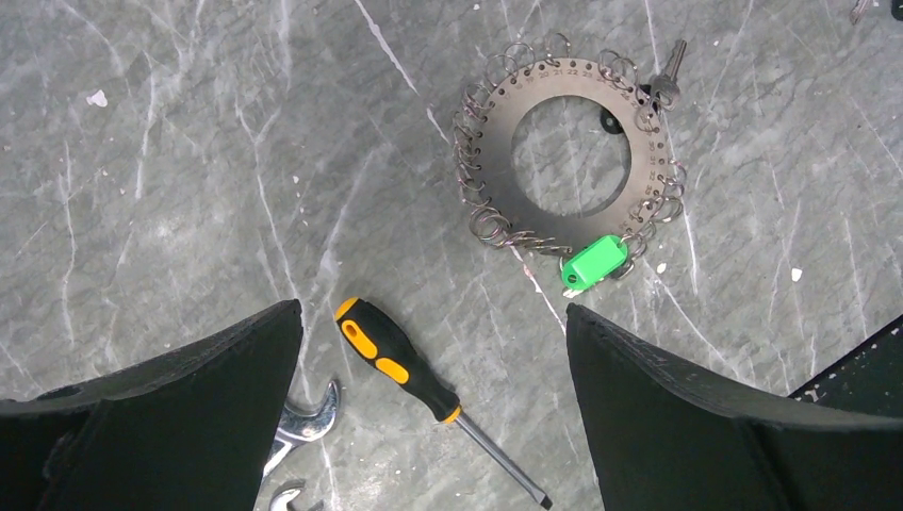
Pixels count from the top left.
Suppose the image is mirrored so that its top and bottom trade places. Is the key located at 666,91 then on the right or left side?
right
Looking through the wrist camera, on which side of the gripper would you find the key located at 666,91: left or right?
right
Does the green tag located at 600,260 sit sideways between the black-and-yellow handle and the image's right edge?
yes
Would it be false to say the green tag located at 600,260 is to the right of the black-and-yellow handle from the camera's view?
no
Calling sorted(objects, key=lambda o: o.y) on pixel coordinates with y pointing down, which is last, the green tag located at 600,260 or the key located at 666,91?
the green tag
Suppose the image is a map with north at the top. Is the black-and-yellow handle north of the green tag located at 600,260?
no
